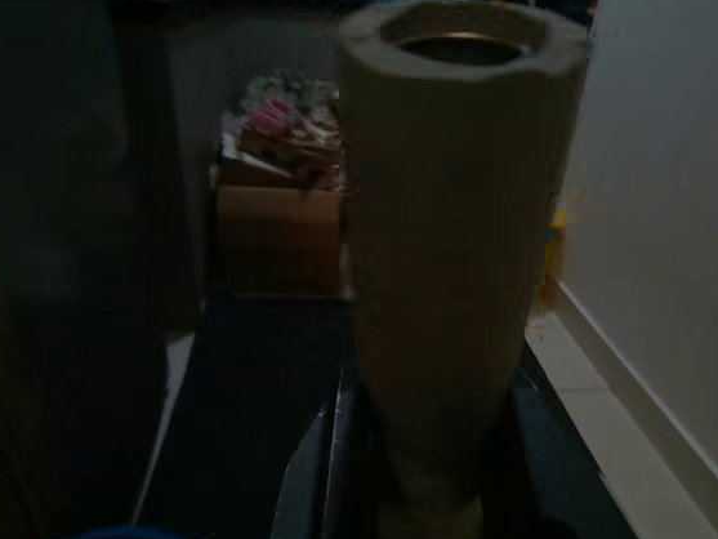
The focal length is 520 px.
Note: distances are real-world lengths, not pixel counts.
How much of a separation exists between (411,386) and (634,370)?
1265mm

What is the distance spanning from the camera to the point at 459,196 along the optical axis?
0.06 metres

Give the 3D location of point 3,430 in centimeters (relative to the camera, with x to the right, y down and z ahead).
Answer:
(-38.3, 17.2, 58.3)

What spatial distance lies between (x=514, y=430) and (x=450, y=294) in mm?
28

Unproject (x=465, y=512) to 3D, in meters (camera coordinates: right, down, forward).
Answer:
(0.018, 0.042, 0.091)

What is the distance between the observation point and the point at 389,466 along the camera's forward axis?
83mm

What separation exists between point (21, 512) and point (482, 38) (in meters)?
0.79

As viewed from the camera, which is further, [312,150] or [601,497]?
[312,150]

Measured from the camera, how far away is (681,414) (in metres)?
1.02

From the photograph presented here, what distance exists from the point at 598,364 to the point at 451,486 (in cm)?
135.3

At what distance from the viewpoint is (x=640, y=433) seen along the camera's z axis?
1.12 metres

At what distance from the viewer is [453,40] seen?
6.7cm

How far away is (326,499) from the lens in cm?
6.8

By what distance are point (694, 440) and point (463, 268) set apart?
3.822 ft

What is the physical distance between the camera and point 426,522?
89 millimetres

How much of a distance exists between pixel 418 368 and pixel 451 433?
15 mm

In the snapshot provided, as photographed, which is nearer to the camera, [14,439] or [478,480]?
[478,480]

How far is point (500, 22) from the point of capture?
6.6cm

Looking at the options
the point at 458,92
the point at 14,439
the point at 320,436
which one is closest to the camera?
the point at 458,92

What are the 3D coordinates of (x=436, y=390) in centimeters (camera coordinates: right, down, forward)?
(1.0, 1.6, 7.0)

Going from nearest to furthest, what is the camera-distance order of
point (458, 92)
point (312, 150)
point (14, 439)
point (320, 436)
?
1. point (458, 92)
2. point (320, 436)
3. point (14, 439)
4. point (312, 150)

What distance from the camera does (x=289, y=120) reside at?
4.835 feet
